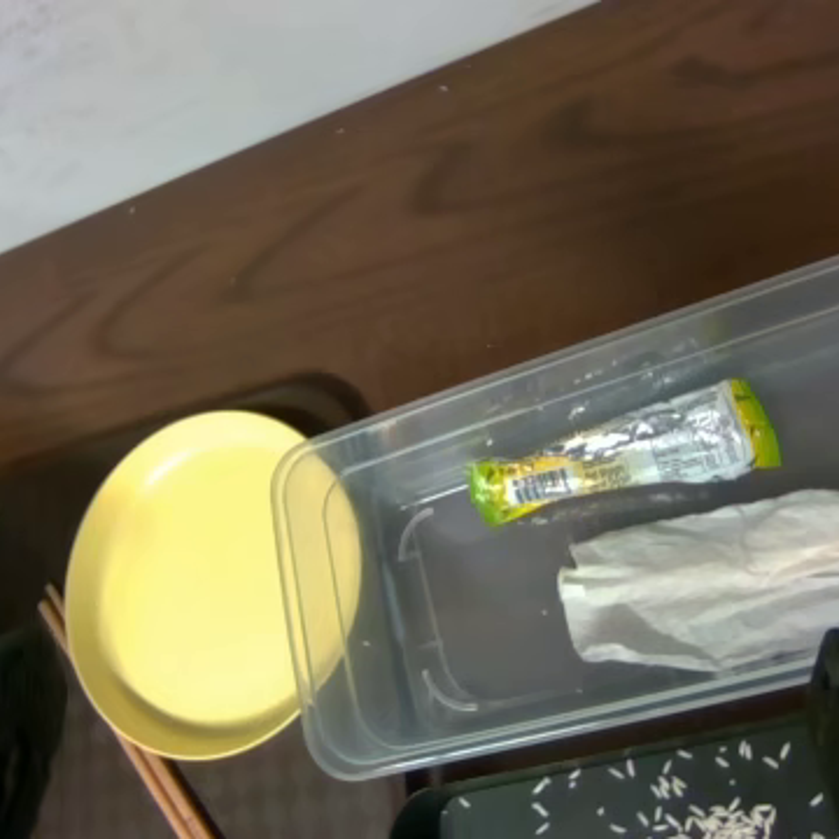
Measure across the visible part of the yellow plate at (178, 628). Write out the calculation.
True span ≈ 18.5 cm
Opposite edges: (179, 758), (185, 420)
Span in the image = √((185 − 179)² + (758 − 420)²) = 338 px
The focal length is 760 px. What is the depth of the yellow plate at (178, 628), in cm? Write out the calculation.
Depth = focal length × true span ÷ span in the image = 760 × 18.5 ÷ 338 = 41.6 cm
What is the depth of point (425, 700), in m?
0.367
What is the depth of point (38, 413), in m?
0.512
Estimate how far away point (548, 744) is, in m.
0.350
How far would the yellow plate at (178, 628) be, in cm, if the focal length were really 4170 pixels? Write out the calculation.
Depth = focal length × true span ÷ span in the image = 4170 × 18.5 ÷ 338 = 228.2 cm
